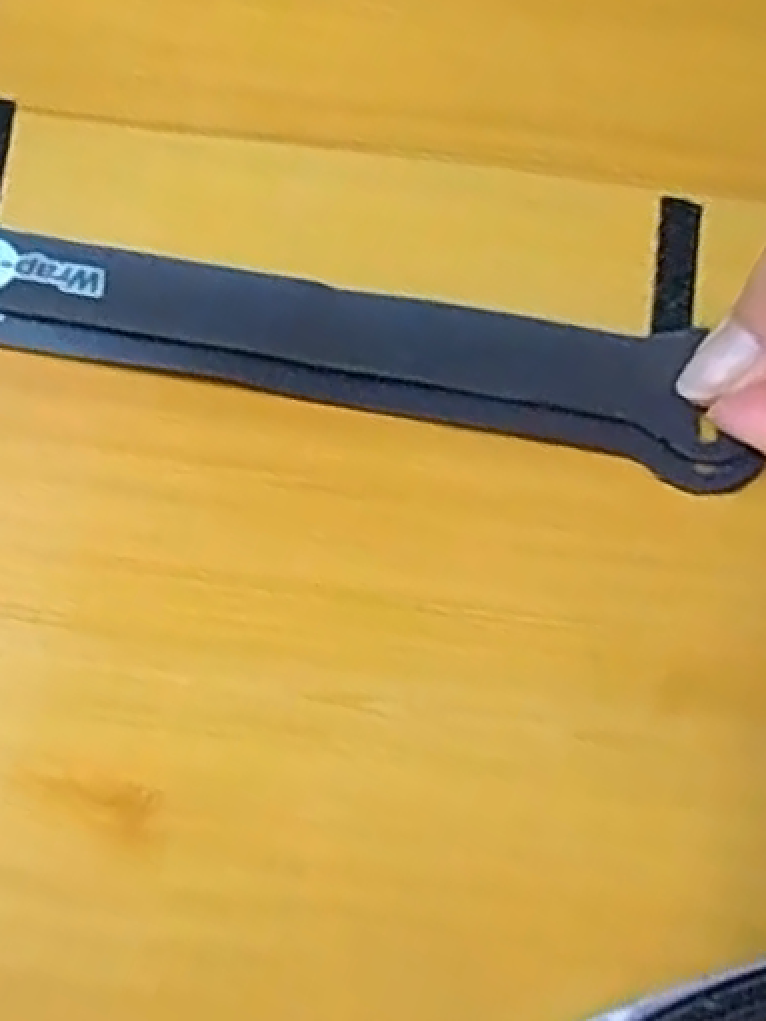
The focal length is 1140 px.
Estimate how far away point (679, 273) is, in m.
0.233
